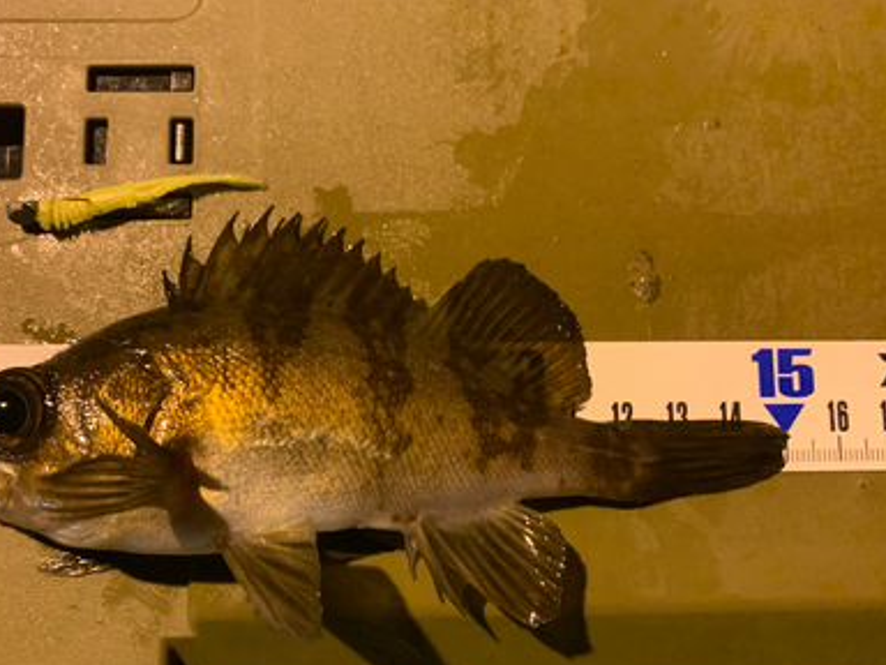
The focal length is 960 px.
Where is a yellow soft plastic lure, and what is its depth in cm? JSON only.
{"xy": [121, 199], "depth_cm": 17.8}
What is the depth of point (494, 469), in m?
0.166
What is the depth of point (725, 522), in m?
0.180
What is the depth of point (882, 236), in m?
0.186
